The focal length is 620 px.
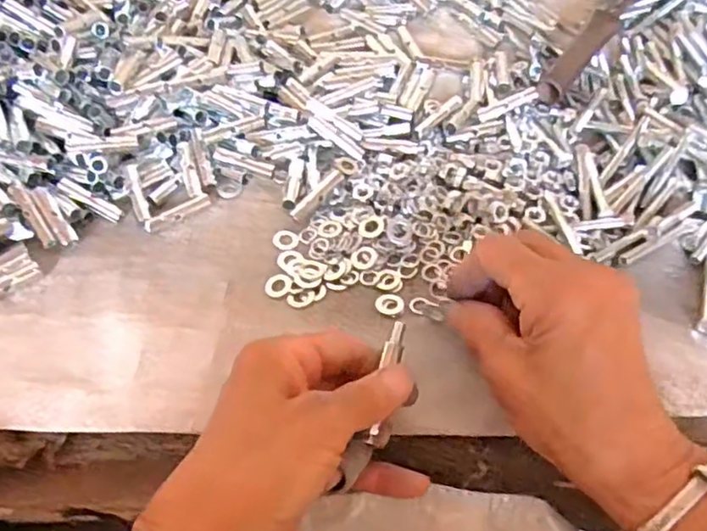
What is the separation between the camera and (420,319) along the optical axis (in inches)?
13.40

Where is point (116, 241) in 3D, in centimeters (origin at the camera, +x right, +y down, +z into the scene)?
(-14.8, -1.5, 38.8)

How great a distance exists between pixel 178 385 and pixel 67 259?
4.84 inches

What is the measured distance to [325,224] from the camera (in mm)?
389

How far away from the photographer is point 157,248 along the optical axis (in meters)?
0.382

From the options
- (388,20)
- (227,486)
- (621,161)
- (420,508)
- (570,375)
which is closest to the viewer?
(227,486)

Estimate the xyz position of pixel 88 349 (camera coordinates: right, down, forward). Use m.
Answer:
(-0.145, 0.046, 0.341)

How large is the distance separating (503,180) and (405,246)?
0.284 feet

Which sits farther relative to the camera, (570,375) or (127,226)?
(127,226)

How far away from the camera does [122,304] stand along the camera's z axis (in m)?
0.356

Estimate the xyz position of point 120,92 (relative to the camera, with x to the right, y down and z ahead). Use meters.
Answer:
(-0.156, -0.116, 0.416)

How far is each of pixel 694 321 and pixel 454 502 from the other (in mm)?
170

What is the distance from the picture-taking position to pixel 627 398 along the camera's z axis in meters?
0.248

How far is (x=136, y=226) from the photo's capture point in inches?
15.44

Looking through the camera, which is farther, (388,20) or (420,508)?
(388,20)

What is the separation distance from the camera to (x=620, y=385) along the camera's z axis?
249 mm

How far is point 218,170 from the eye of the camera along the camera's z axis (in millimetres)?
413

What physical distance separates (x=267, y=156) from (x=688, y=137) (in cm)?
27.2

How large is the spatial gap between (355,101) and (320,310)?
174mm

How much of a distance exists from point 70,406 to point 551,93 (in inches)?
14.36

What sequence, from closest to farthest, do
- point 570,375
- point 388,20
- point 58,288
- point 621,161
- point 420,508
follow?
point 570,375 → point 420,508 → point 58,288 → point 621,161 → point 388,20

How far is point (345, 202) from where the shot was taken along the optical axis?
1.301 ft
